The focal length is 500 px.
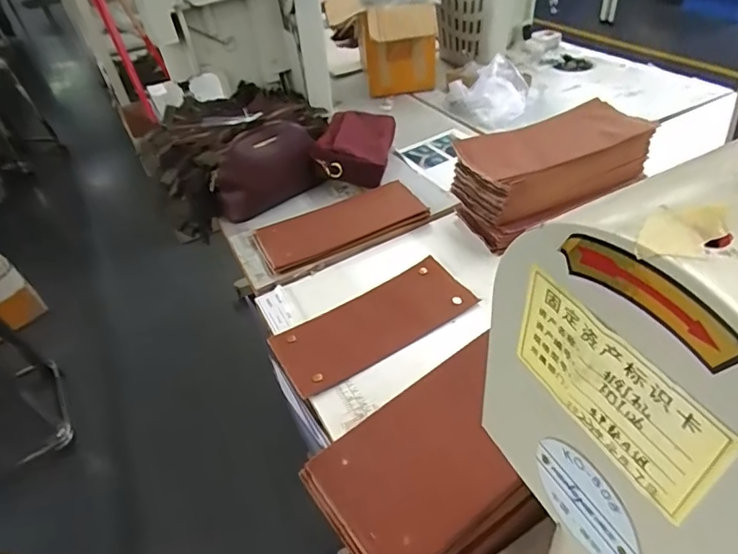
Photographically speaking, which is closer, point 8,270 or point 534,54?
point 534,54

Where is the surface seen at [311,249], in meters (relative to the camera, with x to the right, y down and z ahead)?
(-0.084, -0.040, 0.719)

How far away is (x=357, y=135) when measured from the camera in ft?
2.74

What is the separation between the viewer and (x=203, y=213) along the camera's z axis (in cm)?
79.8

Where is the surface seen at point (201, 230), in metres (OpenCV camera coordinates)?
(-0.278, -0.076, 0.828)

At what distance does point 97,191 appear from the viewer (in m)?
2.26

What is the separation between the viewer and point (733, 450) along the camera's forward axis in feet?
0.40

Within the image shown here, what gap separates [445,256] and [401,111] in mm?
410

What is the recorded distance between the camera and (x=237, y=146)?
75.8 cm

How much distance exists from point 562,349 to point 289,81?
0.98 metres

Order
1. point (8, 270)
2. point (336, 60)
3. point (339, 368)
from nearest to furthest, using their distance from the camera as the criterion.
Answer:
point (339, 368) < point (336, 60) < point (8, 270)

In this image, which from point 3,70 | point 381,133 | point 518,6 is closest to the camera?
point 381,133

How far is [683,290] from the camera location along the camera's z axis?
11.8 centimetres

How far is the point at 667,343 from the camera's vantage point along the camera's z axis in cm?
12.9

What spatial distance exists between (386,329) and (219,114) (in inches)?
19.91

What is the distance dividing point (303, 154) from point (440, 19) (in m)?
0.57

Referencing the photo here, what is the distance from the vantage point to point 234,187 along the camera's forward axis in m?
0.78

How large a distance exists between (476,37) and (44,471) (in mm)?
1562

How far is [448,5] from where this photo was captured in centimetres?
111.3

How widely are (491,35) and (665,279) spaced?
112.7 cm

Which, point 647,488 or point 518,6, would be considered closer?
point 647,488

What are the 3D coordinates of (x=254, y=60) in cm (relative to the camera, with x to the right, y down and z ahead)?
(-22.1, -41.7, 96.2)

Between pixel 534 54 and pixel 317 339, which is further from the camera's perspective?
pixel 534 54
